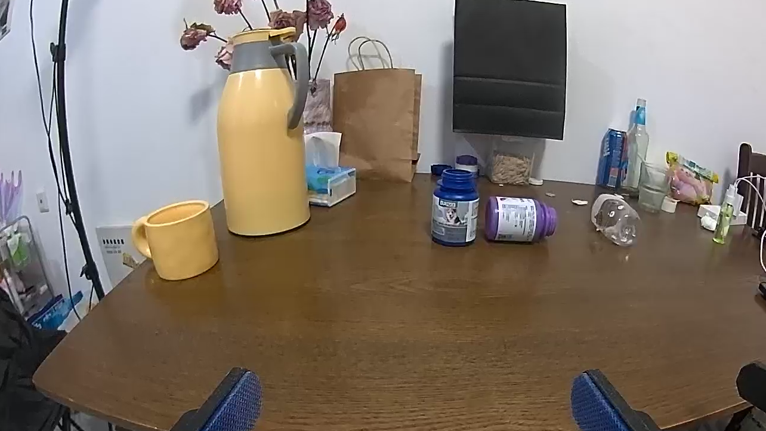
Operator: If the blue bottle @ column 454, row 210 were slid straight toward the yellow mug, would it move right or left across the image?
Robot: Left
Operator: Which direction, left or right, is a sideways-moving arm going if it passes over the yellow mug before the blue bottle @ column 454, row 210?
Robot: Right
